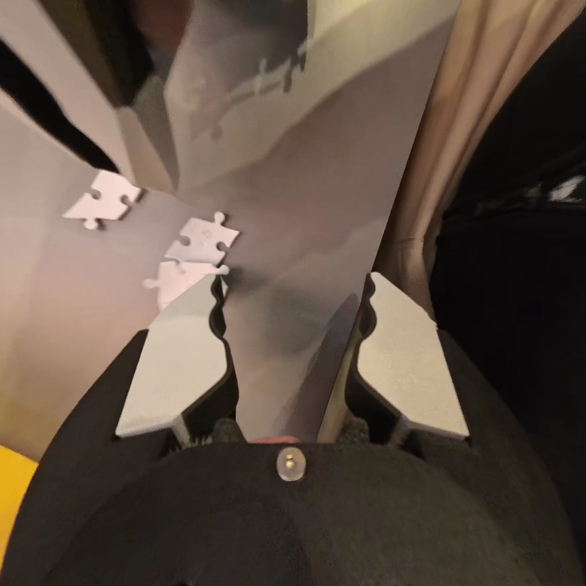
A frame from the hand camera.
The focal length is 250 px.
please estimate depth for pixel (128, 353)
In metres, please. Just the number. 0.08
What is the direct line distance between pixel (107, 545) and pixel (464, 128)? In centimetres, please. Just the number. 24
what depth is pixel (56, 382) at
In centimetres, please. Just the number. 15
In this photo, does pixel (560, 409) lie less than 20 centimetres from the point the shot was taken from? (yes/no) Yes
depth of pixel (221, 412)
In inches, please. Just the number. 3
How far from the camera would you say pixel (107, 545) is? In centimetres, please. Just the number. 4
